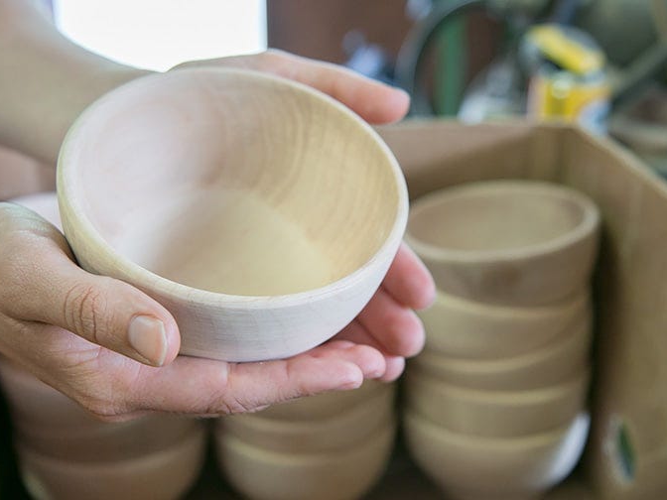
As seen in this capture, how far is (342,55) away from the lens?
73.0 inches

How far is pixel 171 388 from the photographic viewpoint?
0.35 metres

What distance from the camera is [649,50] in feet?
3.36

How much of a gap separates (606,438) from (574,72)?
1.48ft

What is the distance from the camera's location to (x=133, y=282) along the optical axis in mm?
309

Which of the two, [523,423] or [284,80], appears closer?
[284,80]

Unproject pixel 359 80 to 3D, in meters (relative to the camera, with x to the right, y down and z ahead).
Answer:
(0.02, -0.10, 0.45)

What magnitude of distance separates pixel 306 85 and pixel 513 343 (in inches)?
10.0

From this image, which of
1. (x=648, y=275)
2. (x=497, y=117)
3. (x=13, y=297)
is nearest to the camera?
(x=13, y=297)

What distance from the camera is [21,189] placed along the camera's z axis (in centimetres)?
68

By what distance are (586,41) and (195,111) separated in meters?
0.75

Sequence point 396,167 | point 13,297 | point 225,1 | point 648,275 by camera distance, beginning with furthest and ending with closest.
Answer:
point 225,1 → point 648,275 → point 396,167 → point 13,297

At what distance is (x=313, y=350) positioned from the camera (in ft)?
1.25

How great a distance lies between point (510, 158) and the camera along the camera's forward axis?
69 centimetres

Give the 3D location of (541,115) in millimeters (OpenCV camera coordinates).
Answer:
(237, -153, 896)

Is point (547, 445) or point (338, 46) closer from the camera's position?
point (547, 445)

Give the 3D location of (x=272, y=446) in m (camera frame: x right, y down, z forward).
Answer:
(-0.04, 0.14, 0.57)

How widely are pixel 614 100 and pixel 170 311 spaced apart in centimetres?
84

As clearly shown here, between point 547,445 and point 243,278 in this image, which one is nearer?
point 243,278

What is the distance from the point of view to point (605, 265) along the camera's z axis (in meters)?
0.63

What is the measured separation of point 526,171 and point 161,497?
1.35 ft

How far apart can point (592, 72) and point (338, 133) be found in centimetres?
56

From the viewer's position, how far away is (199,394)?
348 mm
